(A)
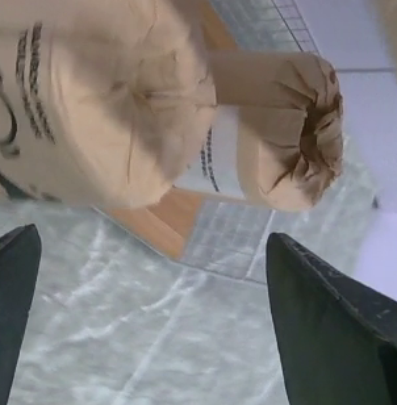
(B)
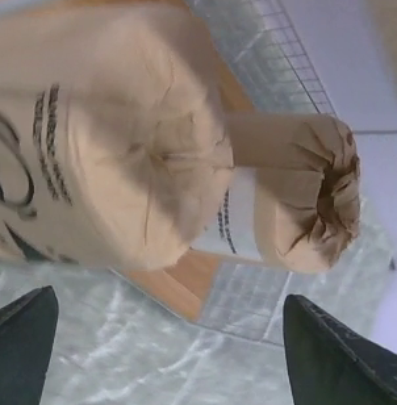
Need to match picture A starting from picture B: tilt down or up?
Down.
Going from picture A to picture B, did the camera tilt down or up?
Up.
